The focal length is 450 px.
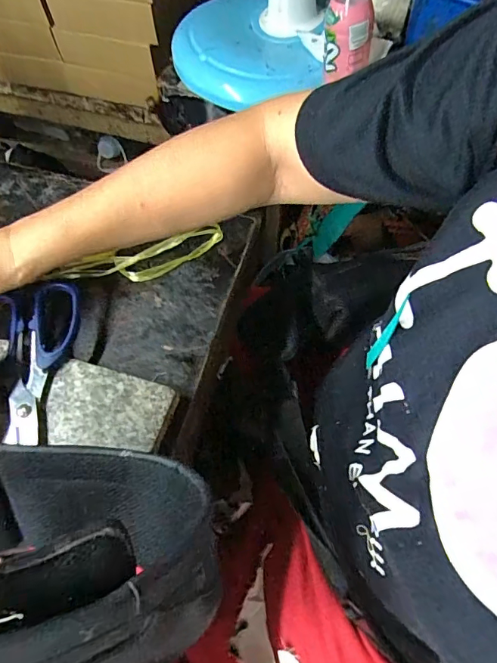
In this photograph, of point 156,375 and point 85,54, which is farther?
point 85,54

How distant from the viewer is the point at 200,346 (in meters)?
0.386

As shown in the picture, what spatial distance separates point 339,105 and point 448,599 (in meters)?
0.280

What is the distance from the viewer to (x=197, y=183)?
33.6 cm

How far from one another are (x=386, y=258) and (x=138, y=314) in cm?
29.6

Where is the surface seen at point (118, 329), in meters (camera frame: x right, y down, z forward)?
(-0.113, -0.003, 0.397)

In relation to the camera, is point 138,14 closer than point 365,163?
No

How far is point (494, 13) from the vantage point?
0.208 metres

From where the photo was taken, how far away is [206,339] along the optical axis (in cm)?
38.9

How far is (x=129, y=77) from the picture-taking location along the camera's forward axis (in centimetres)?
87.5

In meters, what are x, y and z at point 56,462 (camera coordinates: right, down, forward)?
(-0.108, 0.073, 0.266)

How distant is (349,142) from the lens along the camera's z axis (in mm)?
274

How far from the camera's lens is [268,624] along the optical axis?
1.457 feet

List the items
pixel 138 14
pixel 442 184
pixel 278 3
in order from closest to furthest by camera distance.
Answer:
pixel 442 184
pixel 278 3
pixel 138 14

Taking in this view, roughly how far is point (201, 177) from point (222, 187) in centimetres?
1.7

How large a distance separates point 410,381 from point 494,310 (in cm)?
7.5

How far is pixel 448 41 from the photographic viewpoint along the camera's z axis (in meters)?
0.224

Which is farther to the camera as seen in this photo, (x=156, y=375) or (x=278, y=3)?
(x=278, y=3)

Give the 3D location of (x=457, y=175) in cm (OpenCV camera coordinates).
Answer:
(11.6, -8.8, 24.1)

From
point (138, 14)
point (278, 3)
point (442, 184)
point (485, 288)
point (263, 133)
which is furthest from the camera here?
point (138, 14)

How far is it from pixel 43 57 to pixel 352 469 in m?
0.996

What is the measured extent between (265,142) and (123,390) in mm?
216

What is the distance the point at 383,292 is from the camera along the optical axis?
48.4 centimetres
